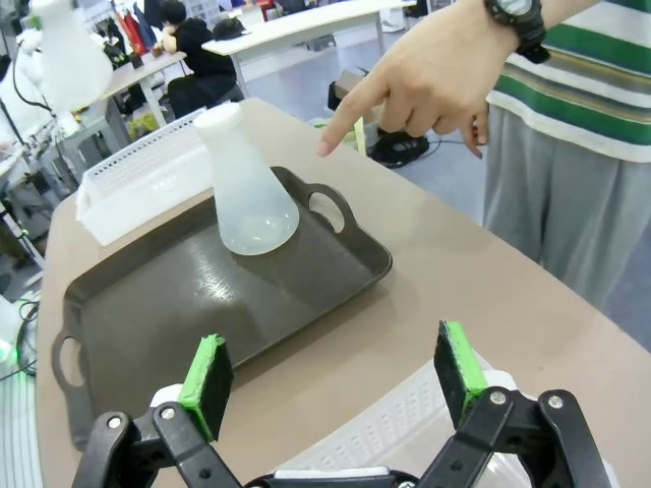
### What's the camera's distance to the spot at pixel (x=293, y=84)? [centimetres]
roughly 340.9 centimetres

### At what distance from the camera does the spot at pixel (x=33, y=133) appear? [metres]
roughly 2.124 metres

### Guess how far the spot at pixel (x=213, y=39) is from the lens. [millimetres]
roughly 1959 millimetres

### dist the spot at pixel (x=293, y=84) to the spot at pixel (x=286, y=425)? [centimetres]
roughly 362.4 centimetres

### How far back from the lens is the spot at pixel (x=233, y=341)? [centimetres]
roughly 36.6 centimetres

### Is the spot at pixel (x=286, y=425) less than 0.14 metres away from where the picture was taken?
nope

